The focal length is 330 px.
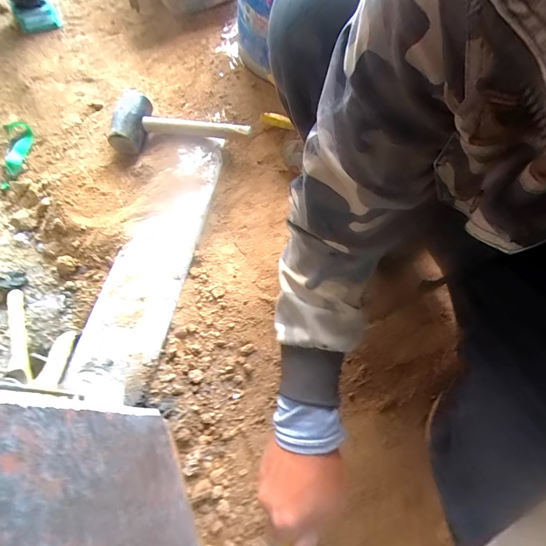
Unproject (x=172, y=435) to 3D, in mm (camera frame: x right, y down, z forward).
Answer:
(-151, 243, 492)

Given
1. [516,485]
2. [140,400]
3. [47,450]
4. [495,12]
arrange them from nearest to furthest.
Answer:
[495,12] < [47,450] < [516,485] < [140,400]

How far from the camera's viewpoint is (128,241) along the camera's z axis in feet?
1.905

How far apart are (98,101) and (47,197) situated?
0.306 m

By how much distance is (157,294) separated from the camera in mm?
544

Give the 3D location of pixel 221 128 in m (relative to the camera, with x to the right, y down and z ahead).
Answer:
(-0.105, -0.296, 0.676)

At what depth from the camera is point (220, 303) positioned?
1.922 ft

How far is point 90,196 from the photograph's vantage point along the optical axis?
0.639 meters

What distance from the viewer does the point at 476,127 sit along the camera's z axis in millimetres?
188

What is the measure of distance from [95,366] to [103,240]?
9.07 inches

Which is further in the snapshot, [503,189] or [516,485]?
[516,485]

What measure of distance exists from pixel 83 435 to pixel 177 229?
1.466 ft

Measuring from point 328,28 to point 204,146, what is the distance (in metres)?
0.461

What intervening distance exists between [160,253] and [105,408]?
0.257 meters

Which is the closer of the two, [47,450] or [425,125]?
[47,450]

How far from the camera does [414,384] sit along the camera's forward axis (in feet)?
1.801

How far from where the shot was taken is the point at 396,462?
0.495 m

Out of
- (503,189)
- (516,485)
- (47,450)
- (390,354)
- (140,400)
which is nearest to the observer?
(47,450)

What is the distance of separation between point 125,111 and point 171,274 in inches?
13.98

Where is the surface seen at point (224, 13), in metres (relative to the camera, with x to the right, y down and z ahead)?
(-0.149, -0.797, 1.014)

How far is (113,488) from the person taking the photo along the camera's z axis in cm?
23.7

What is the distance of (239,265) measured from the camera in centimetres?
62.4

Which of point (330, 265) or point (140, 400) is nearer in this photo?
point (330, 265)
